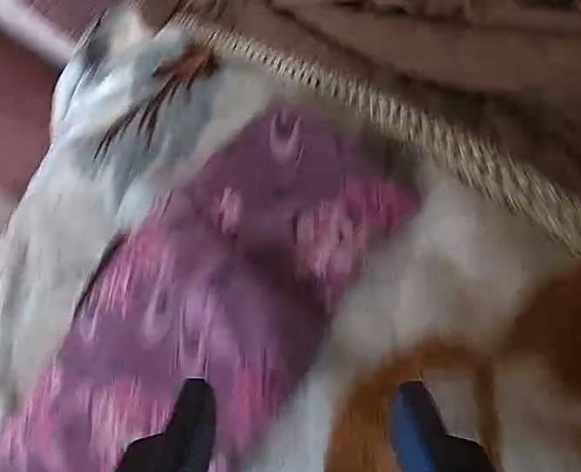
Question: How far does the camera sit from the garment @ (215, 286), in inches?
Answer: Estimated at 7.1 inches.

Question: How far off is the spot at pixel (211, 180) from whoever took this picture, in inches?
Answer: Its depth is about 8.3 inches.

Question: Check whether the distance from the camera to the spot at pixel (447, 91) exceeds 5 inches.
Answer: yes

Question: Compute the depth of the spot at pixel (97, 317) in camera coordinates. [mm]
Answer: Roughly 218 millimetres from the viewpoint.

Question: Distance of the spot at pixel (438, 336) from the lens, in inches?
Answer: The depth is 5.2 inches.

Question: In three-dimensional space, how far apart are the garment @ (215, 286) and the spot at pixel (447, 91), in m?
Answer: They're about 0.102 metres apart.

